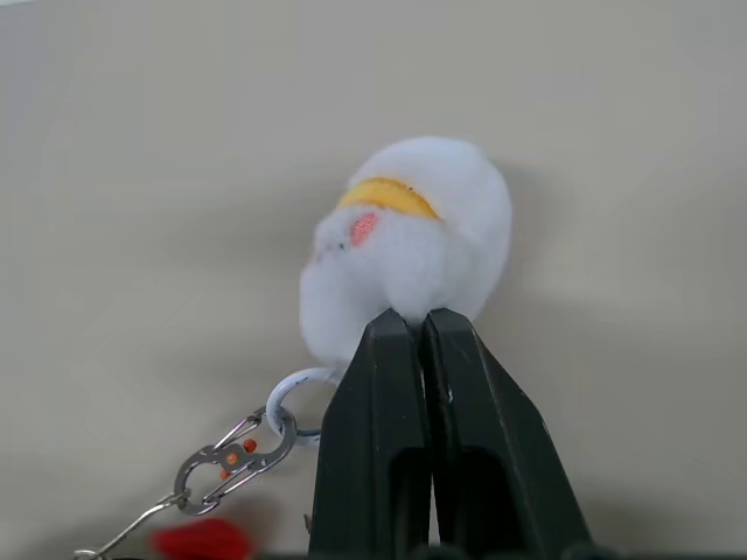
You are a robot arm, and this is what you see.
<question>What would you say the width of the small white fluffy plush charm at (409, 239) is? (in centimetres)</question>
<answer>Best guess: 5.3 centimetres.</answer>
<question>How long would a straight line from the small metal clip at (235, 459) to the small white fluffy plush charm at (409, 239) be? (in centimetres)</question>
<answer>About 7.5 centimetres.</answer>
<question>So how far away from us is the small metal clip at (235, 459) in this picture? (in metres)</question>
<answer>I'd say 0.118 metres.</answer>
